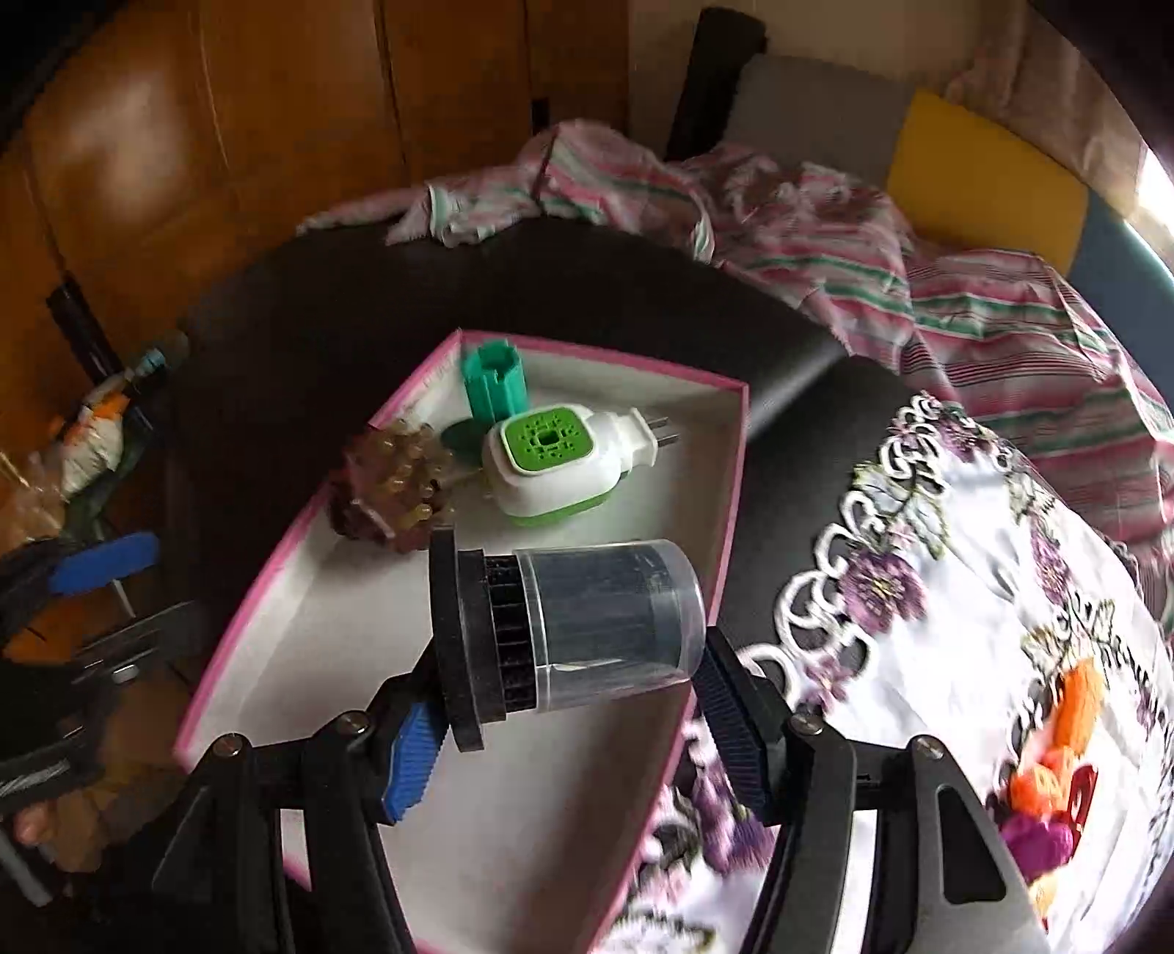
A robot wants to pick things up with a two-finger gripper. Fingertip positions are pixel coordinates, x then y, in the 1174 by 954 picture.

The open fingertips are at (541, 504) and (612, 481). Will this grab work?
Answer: No

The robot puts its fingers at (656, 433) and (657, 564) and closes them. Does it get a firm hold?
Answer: No

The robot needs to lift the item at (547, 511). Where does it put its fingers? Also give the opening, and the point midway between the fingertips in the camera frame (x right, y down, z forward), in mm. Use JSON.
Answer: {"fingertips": [[487, 522], [660, 465]], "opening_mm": 90, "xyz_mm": [0, -10, 216]}

